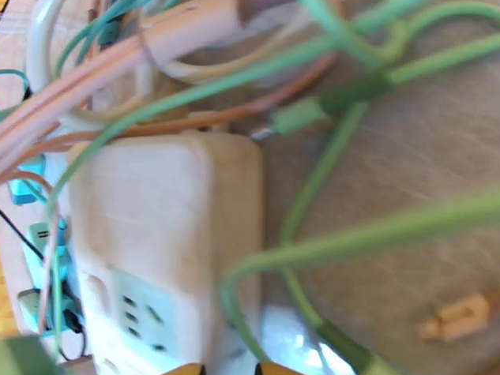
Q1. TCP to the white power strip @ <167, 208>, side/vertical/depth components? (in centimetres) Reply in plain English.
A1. Relative to the jaws and in their own frame, the white power strip @ <167, 208> is 2 cm left, 4 cm up and 2 cm forward.

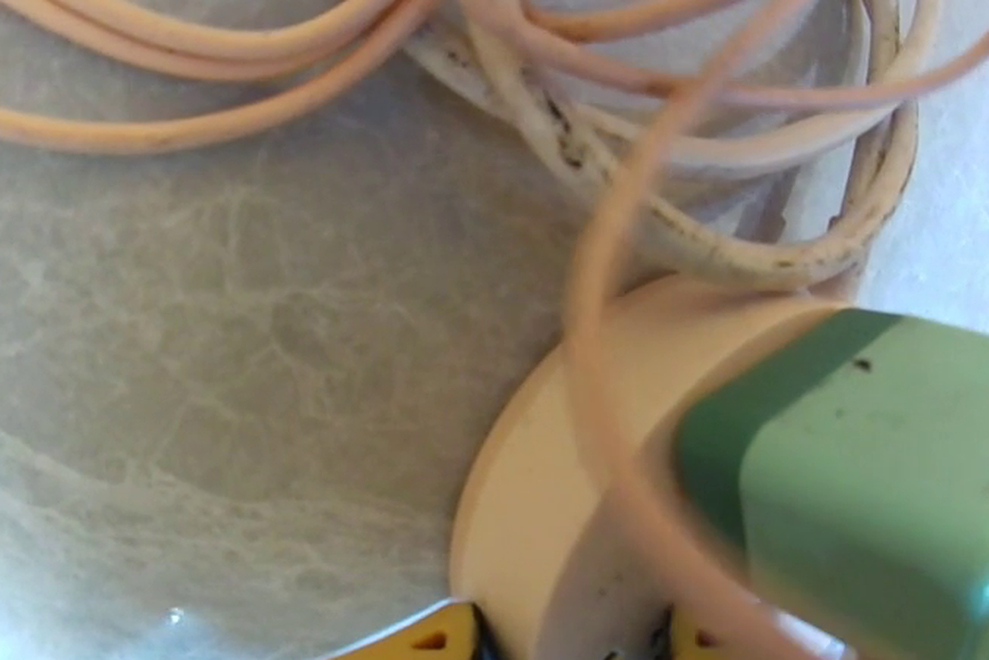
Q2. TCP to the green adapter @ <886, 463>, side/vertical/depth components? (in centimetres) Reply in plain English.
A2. Relative to the jaws and in their own frame, the green adapter @ <886, 463> is 3 cm right, 4 cm up and 2 cm back.

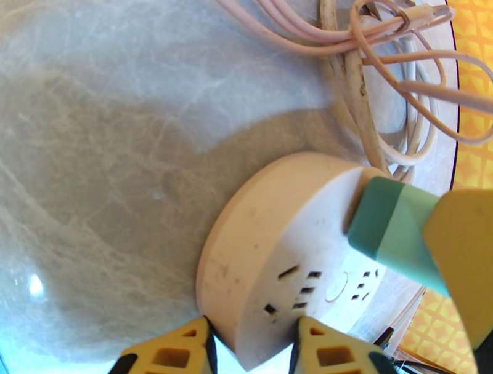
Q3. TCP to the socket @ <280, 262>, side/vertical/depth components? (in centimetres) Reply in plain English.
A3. Relative to the jaws and in their own frame, the socket @ <280, 262> is 1 cm right, 4 cm up and 0 cm back.

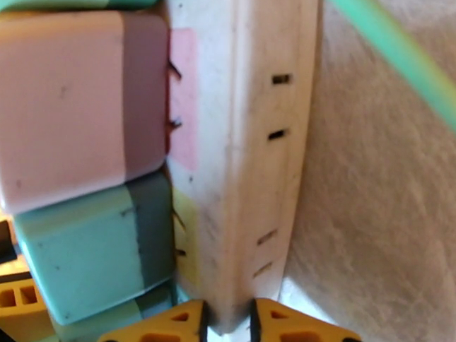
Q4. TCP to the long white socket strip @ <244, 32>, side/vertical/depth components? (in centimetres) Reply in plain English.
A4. Relative to the jaws and in their own frame, the long white socket strip @ <244, 32> is 0 cm right, 8 cm up and 0 cm forward.

